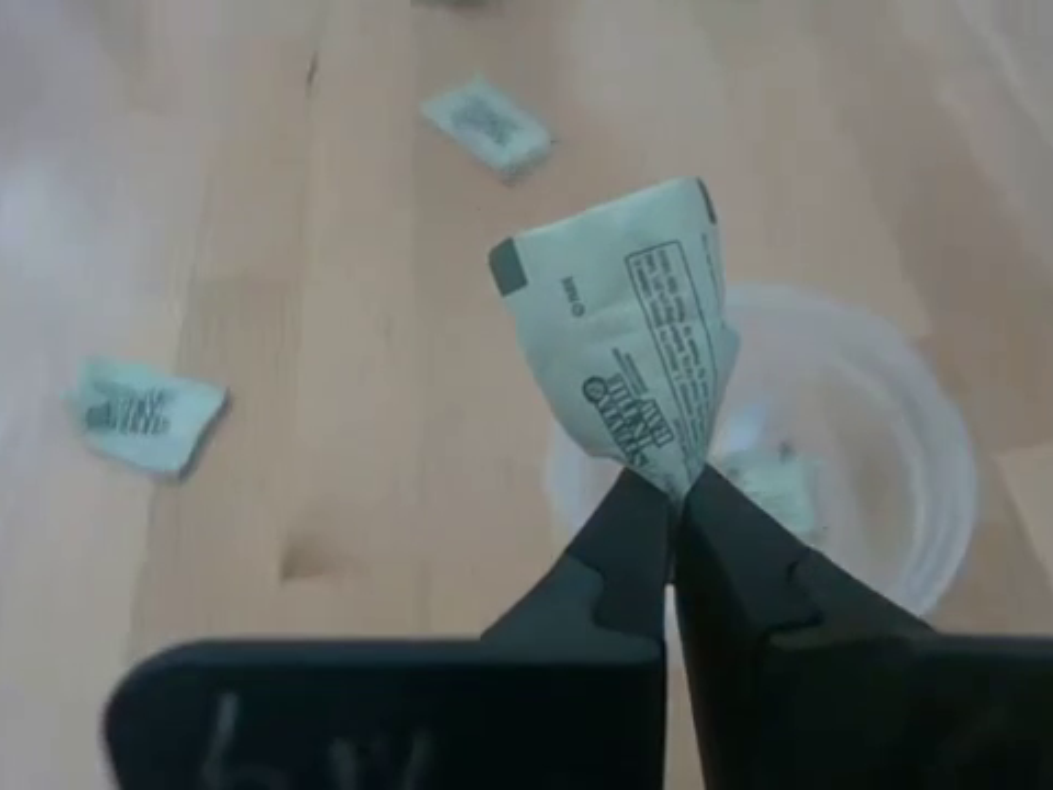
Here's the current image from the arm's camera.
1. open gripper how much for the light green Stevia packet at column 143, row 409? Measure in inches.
Maybe 1.4 in.
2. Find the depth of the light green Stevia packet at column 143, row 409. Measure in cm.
Its depth is about 25.5 cm.
